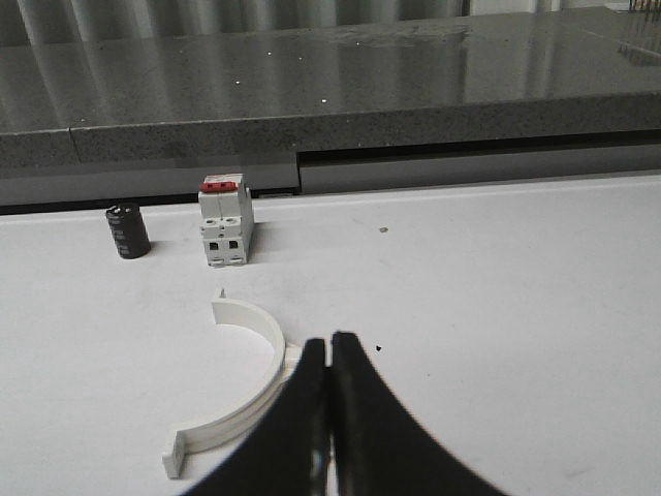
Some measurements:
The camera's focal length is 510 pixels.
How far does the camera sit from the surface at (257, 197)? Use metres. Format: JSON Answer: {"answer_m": 0.598}
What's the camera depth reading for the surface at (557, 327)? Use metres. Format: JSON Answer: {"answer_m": 0.373}
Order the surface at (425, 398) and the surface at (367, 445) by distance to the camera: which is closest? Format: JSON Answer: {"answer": "surface at (367, 445)"}
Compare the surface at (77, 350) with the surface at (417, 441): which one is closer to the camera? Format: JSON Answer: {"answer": "surface at (417, 441)"}
